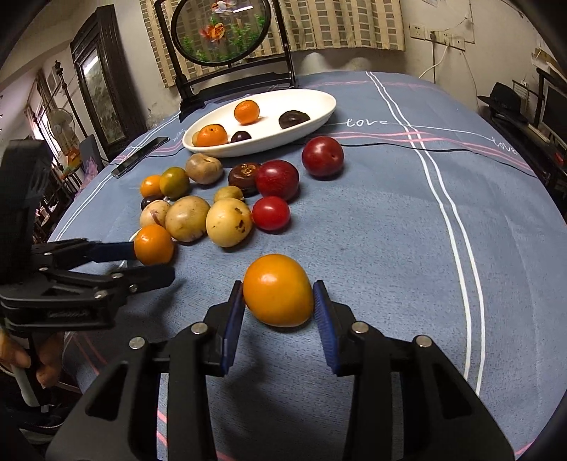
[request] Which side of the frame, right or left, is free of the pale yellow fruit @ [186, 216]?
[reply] Right
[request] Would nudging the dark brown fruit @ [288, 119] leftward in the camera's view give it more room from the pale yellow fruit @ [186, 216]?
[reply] No
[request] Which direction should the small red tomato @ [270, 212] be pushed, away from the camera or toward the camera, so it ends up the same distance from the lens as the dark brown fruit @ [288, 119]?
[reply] Away from the camera
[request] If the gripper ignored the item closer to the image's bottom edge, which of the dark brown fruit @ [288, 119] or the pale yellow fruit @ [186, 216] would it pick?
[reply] The dark brown fruit
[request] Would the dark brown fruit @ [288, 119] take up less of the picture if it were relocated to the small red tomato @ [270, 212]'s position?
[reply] No
